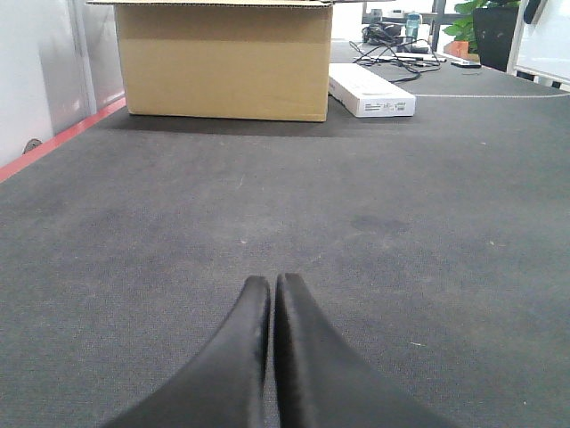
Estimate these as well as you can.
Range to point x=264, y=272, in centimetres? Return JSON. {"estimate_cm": 44}
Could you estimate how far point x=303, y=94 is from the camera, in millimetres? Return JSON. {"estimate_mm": 977}
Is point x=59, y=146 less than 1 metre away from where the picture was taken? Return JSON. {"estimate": true}
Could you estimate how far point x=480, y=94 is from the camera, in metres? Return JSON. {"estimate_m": 1.32}
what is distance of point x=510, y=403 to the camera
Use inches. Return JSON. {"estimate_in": 12}
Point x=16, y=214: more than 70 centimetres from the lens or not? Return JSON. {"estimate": false}
